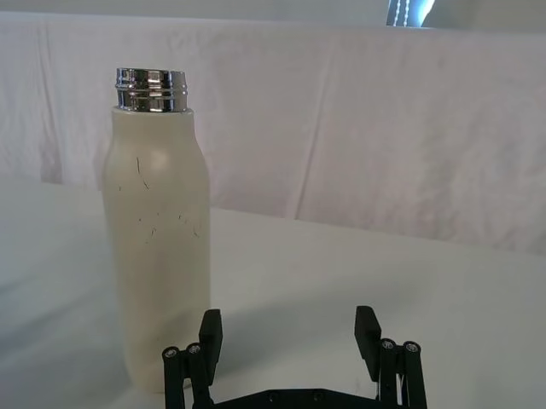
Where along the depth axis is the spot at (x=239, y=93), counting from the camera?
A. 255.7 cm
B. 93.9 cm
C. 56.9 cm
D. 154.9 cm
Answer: C.
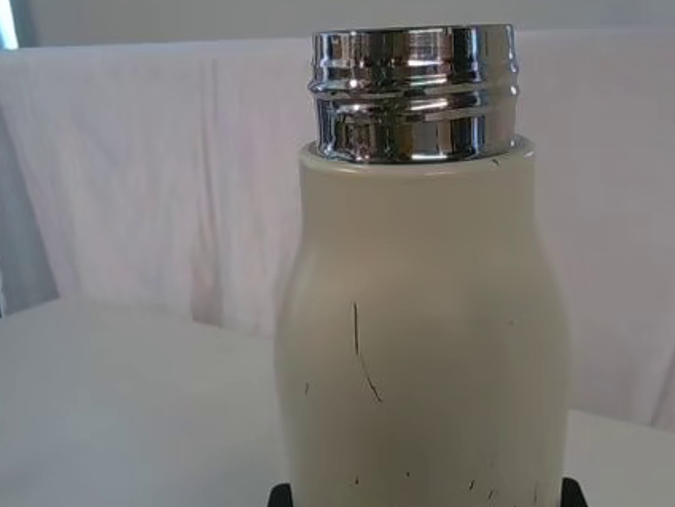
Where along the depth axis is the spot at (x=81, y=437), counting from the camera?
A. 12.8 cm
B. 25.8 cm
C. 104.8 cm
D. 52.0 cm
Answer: D.
